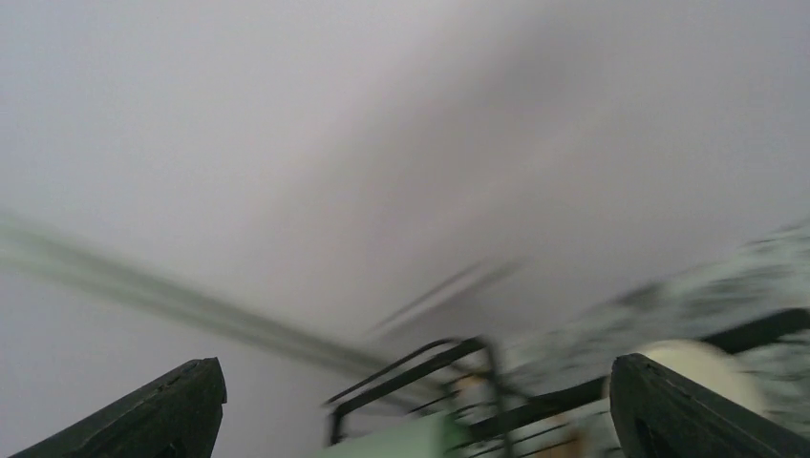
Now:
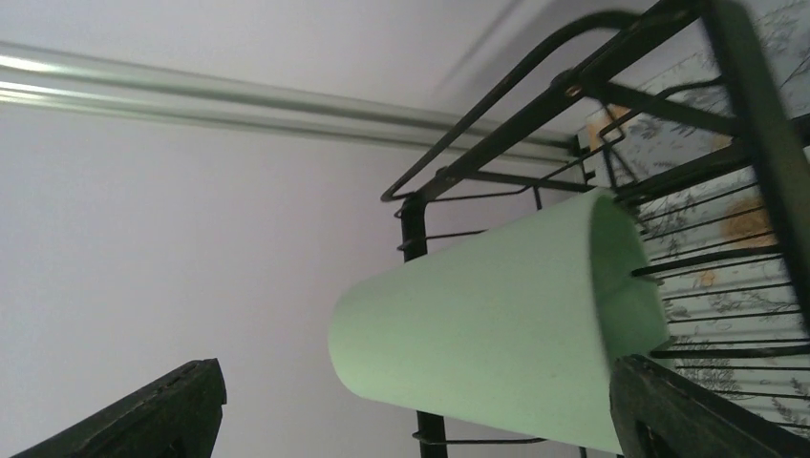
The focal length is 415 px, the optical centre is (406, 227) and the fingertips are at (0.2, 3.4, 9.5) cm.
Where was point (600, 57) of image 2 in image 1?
[450, 351]
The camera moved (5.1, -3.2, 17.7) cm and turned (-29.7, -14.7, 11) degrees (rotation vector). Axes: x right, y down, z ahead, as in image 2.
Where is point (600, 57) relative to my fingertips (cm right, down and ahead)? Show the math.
Same point in image 1: (450, 351)
Lens distortion: small
Without the rotation = (450, 351) rotated by (29.7, 14.7, -11) degrees = (567, 109)
Shift in y = 109 - 57 = 52 px
Pixels from centre = 109 - 227 = -118 px
Depth = (focal length · move down - pixels from centre · move ahead) / shift = (415 · (-3.2) - (-118) · 17.7) / 52 = (-1328 - (-2088.6)) / 52 = 760.6 / 52 = 14.6 cm
Right of the camera = (x - centre x) · depth / focal length = (600 - 406) · 14.6 / 415 = 6.8 cm
Down from the camera = (y - centre y) · depth / focal length = (57 - 227) · 14.6 / 415 = -6.0 cm
Offset = (right, down, depth) - fingertips = (6.8, -6.0, 14.6) - (0.2, 3.4, 9.5) = (6.6, -9.4, 5.1) cm
Between the fingers? no
